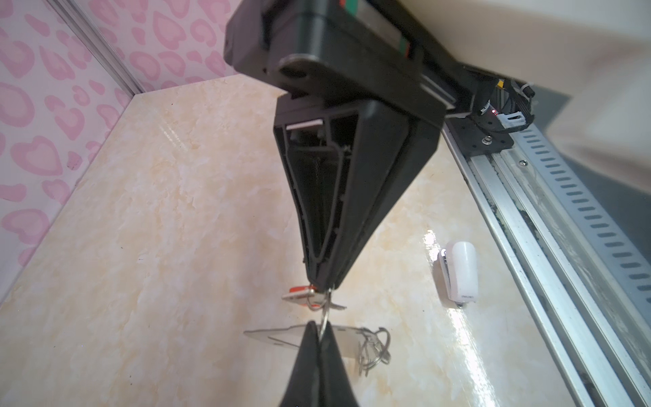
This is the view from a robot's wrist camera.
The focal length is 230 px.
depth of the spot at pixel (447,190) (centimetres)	32
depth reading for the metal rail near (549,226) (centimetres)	27
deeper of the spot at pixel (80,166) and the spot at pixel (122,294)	spot at pixel (80,166)
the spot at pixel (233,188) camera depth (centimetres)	39
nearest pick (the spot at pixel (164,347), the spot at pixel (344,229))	spot at pixel (344,229)
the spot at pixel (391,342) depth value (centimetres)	24
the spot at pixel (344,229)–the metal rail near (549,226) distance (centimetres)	33
